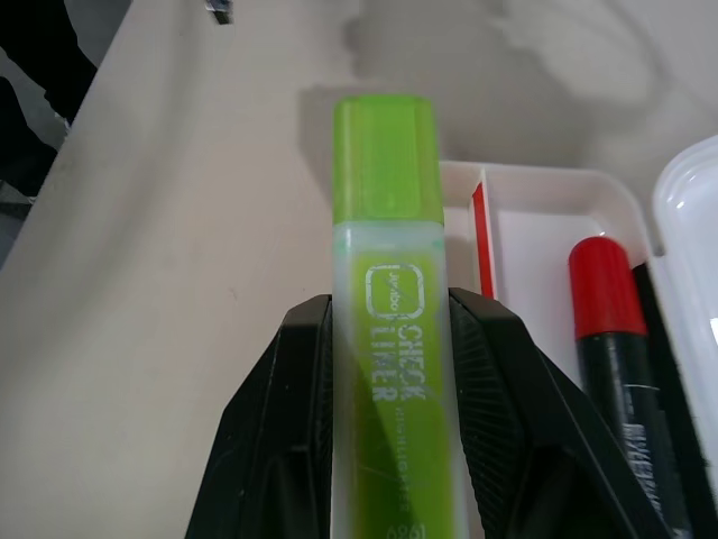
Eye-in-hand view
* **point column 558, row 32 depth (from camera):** 7.8 inches.
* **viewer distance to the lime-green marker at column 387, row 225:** 3.7 inches.
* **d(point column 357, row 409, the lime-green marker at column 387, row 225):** 1.5 inches.
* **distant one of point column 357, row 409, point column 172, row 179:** Point column 172, row 179.
